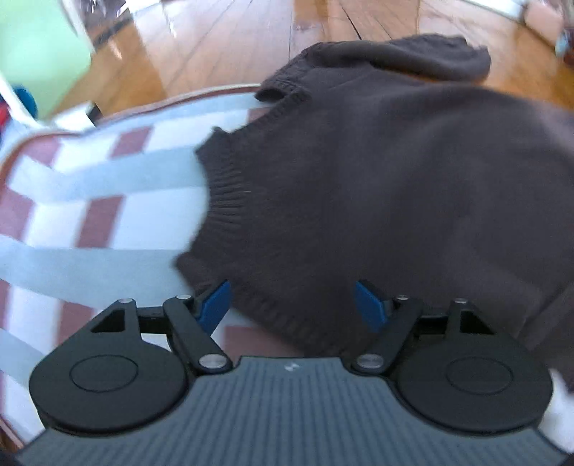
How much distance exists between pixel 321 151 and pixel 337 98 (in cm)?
8.3

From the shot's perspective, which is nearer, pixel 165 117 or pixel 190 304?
pixel 190 304

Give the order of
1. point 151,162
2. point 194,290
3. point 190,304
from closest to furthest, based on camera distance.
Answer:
point 190,304 → point 194,290 → point 151,162

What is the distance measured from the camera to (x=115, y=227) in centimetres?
23.5

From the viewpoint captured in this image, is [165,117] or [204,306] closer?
[204,306]

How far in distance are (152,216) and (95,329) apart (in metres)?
0.188

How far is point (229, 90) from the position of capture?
31.3 centimetres

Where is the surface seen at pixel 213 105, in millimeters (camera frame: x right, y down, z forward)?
(-101, -163, 301)

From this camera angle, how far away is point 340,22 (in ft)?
1.443

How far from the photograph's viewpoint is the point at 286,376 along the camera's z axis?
6.0 cm

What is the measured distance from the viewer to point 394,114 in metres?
0.233

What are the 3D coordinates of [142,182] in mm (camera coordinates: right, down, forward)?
(-166, -57, 257)

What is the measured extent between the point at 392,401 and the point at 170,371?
0.181 ft

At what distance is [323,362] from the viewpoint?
6.4 cm

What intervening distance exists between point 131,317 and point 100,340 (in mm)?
17

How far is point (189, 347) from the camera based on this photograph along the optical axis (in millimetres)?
69

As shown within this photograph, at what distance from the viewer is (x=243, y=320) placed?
0.182 metres
